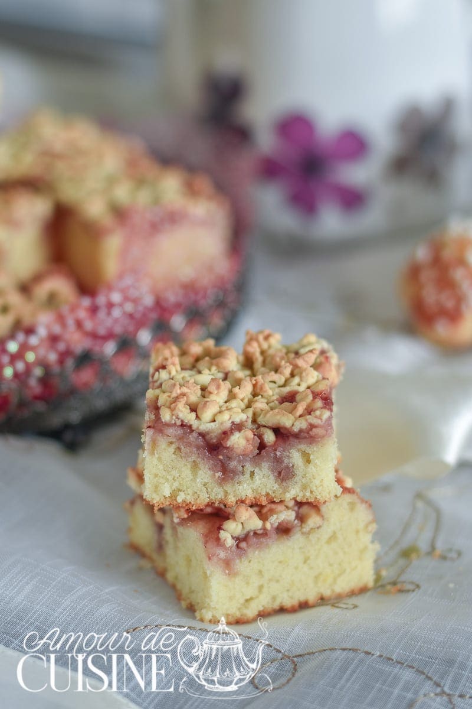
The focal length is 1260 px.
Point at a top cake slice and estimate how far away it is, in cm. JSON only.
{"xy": [241, 423], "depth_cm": 36.3}
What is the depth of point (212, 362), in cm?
39.0
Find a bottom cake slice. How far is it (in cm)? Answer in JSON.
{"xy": [258, 553], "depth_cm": 37.0}
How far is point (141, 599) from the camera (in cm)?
37.9
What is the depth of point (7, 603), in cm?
37.0
